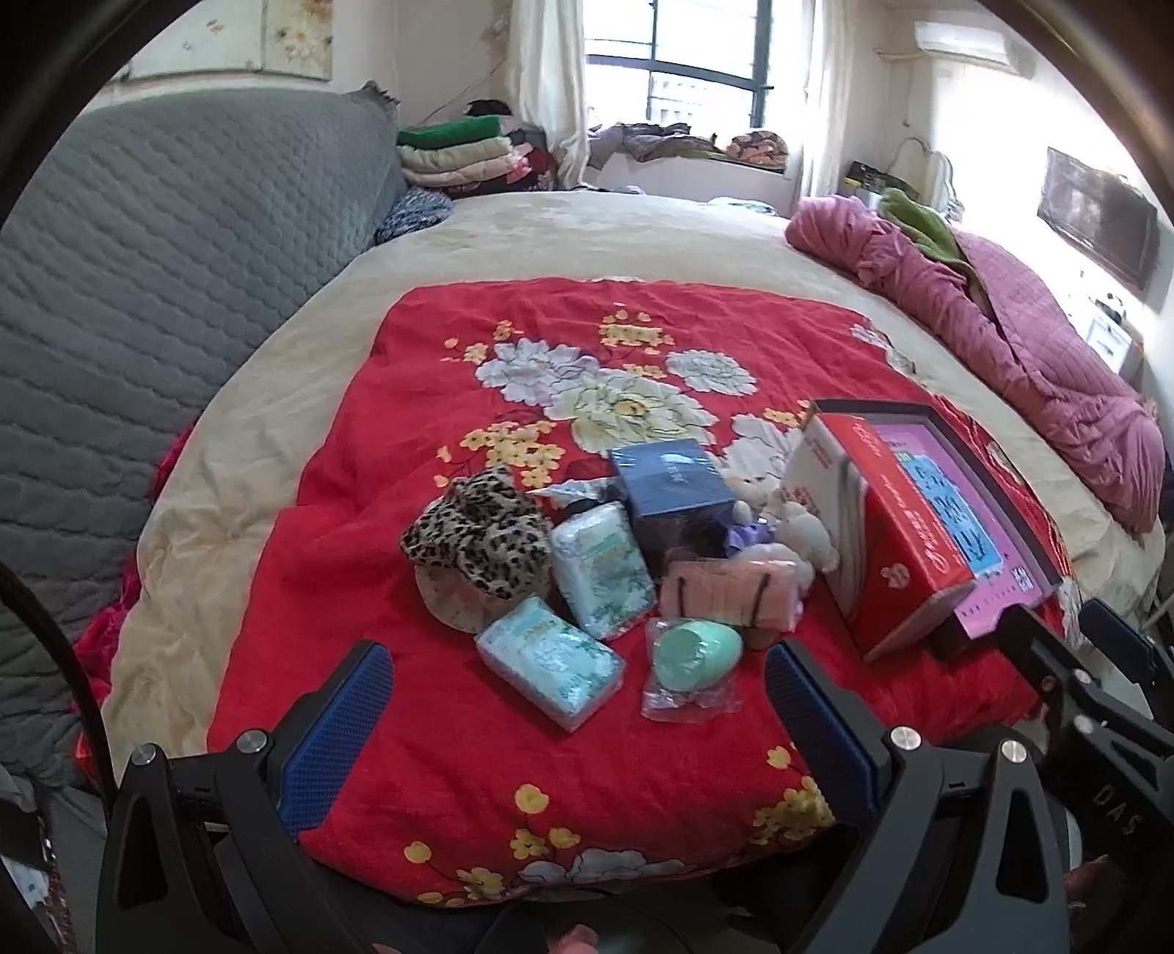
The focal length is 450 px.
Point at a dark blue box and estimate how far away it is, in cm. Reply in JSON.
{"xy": [679, 498], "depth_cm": 29.9}
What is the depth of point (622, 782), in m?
0.225
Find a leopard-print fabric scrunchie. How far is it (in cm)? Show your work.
Location: (486, 531)
Edge pixels: (449, 567), (533, 501)
Apparent size = √((533 - 449)² + (567 - 501)²) = 107 px
True size ≈ 6.6 cm
Distance = focal length × true size / apparent size = 450 × 6.6 / 107 = 27.8 cm
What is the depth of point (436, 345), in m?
0.544
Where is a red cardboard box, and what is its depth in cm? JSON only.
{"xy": [902, 577], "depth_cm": 23.8}
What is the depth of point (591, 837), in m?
0.212
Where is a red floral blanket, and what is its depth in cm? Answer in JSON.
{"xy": [467, 800], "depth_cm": 21.2}
